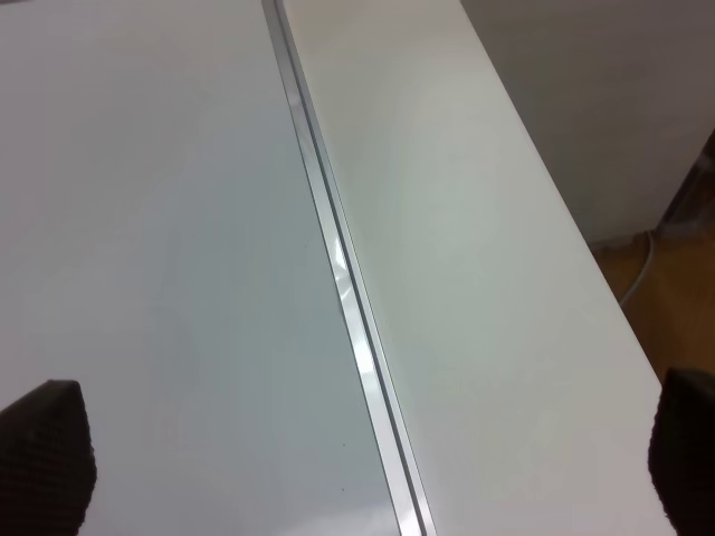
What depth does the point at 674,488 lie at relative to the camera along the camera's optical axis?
116 millimetres

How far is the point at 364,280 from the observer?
425 millimetres

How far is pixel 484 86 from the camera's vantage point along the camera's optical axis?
0.541 metres

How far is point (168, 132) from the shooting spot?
497mm

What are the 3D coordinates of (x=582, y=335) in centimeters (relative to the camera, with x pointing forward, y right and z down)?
(40.7, 13.2, 4.0)

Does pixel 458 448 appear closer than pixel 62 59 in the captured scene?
Yes

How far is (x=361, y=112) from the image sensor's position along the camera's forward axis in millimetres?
516

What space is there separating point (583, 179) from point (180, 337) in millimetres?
853

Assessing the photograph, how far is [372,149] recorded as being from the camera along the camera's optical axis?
1.619ft

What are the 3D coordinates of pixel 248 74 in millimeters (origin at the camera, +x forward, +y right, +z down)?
(538, -88, -153)

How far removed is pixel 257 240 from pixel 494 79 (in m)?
0.243

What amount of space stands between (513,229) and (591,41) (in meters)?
0.488

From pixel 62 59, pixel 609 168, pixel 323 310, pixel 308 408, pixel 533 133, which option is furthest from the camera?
pixel 609 168

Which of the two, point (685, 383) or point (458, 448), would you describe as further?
point (458, 448)

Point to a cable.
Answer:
[647, 265]

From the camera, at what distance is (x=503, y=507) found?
34.5cm

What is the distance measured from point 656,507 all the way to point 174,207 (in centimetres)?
33.6

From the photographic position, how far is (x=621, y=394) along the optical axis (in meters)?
0.385
